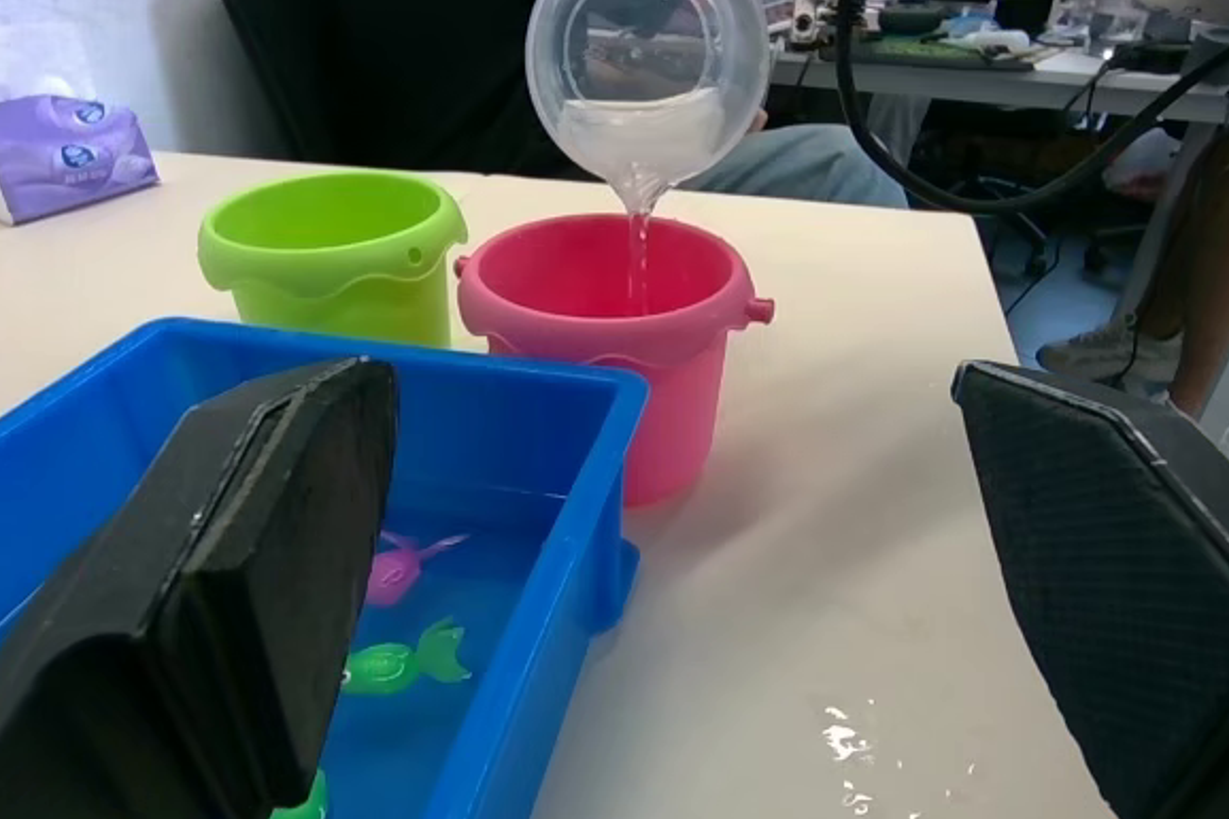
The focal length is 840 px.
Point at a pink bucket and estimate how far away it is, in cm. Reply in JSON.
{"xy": [545, 286], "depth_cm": 35.7}
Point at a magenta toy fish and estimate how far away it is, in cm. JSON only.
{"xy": [394, 573], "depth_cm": 27.6}
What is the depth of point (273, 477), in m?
0.063
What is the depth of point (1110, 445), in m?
0.070
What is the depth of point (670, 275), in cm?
35.8
